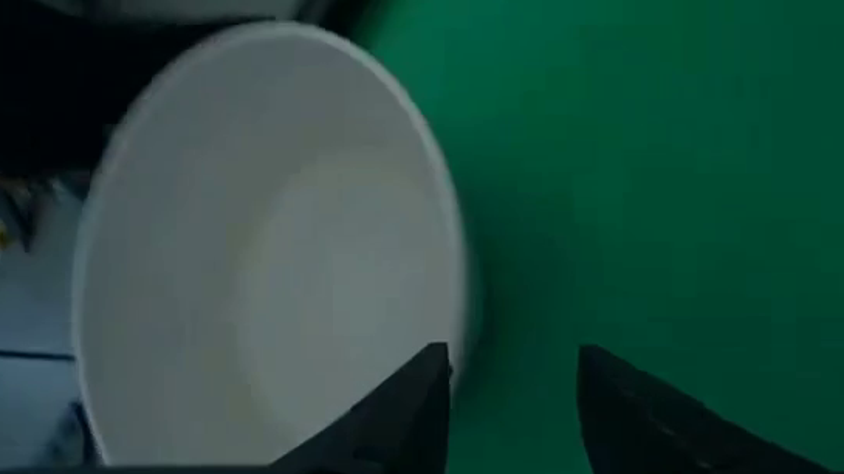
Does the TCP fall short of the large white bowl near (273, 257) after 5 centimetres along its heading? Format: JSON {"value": true}
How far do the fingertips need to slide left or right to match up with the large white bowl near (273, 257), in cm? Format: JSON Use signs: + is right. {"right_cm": -9.1}
